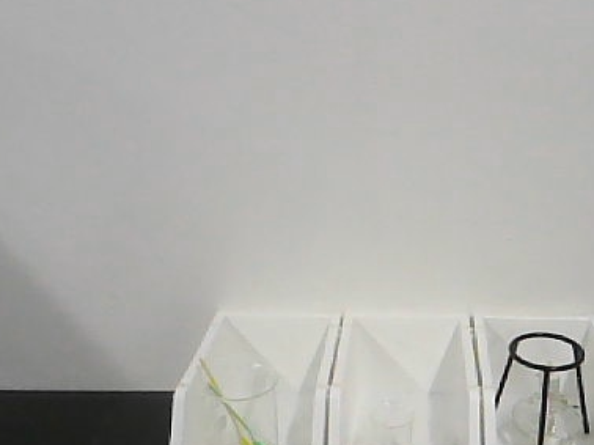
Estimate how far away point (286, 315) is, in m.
0.95
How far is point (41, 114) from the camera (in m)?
0.87
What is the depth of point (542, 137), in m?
0.86
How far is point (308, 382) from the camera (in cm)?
98.2
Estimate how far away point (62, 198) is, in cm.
90.8
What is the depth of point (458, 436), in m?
0.90
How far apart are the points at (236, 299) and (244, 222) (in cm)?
10.0
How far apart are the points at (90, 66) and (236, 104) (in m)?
0.17
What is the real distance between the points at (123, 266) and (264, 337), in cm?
19.0
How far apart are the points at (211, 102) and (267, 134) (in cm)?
6.9
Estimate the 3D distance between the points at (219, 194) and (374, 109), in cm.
20.5
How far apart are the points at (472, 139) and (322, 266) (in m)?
0.23
